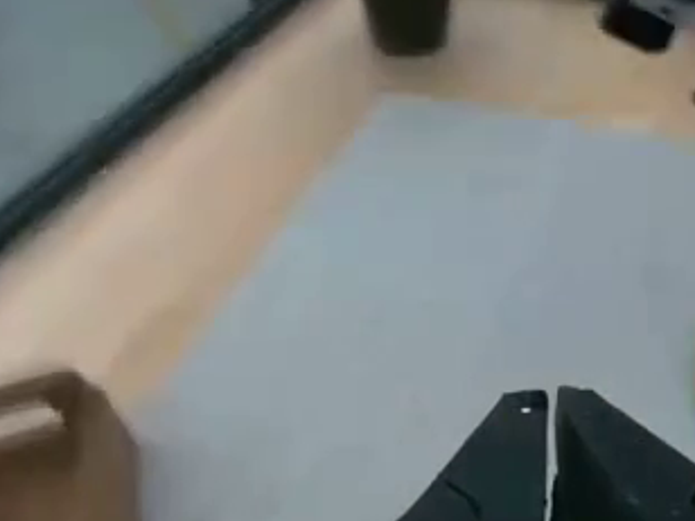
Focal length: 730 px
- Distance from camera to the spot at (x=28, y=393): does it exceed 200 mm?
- Yes
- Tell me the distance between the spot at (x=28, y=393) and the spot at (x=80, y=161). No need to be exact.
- About 229 mm
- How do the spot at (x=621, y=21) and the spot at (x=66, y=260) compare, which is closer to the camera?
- The spot at (x=621, y=21)
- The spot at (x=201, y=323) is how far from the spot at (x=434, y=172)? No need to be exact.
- About 178 mm
